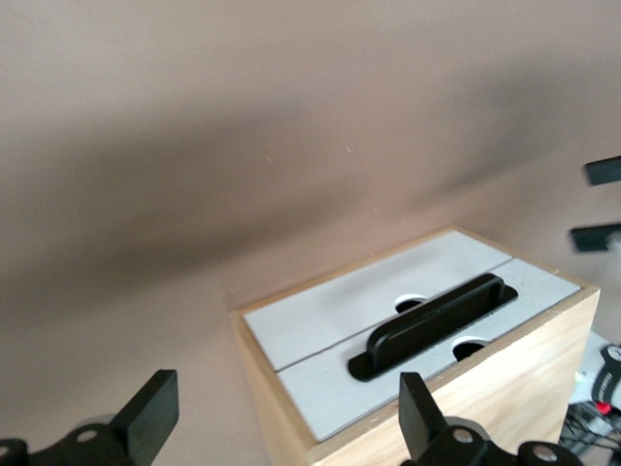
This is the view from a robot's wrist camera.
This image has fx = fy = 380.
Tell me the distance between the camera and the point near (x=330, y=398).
approx. 306 mm
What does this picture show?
It shows a light wooden box with a white top and a black handle on a plain tan surface, with dark gripper fingers at the bottom and more dark parts at the right edge.
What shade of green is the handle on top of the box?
It's not green; it's black.
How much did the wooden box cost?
The photo can't tell us what the wooden box cost.
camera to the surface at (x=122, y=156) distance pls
approx. 320 mm
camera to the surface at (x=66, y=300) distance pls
approx. 340 mm
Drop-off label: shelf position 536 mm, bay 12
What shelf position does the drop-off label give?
The label gives a shelf position of 536 mm.
